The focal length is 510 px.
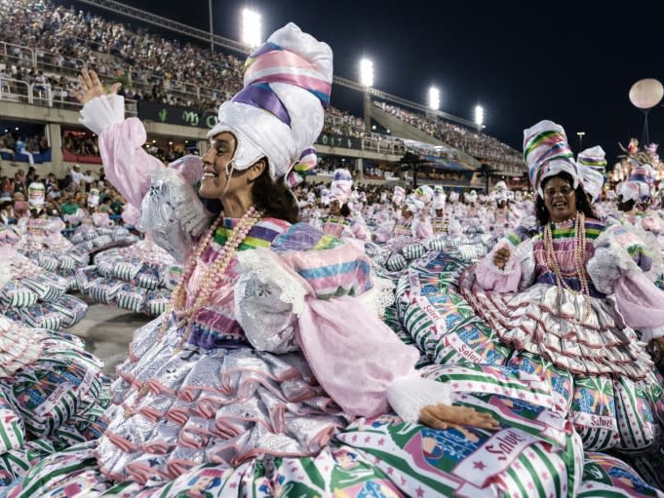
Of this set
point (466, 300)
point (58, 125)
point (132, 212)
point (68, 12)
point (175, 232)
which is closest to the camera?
point (175, 232)

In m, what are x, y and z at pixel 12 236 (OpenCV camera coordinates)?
(-3.29, -0.13, 5.17)

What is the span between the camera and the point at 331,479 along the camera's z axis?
118 centimetres

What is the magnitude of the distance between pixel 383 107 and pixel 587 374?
4316cm

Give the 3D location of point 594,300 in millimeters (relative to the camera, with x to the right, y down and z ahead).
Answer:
(1386, 273, 2694)

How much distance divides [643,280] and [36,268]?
217 inches

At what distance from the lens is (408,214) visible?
959cm

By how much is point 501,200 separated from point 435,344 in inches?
404

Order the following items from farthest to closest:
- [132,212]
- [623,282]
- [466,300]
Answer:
[132,212] → [466,300] → [623,282]

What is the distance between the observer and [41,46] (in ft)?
53.1

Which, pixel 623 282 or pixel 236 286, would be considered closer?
pixel 236 286

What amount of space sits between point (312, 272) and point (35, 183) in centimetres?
874

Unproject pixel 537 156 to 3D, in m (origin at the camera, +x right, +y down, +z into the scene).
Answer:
(1.23, -0.55, 3.04)

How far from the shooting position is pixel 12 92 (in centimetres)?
1395

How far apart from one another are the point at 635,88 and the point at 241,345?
2143 cm

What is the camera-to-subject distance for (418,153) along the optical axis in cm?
3486

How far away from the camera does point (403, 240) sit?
29.3 ft

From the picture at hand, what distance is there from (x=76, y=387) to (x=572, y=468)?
2620mm

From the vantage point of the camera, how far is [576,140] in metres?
57.4

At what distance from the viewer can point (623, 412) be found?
234 cm

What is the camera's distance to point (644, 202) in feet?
26.0

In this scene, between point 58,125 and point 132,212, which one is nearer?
point 132,212

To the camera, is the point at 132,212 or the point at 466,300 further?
the point at 132,212
